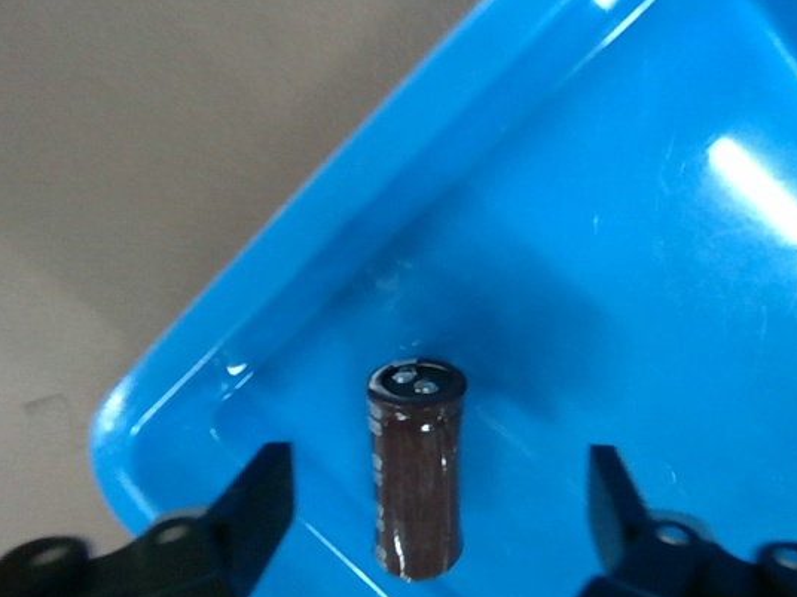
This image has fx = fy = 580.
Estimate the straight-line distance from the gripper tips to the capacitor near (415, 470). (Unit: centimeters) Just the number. 0.8
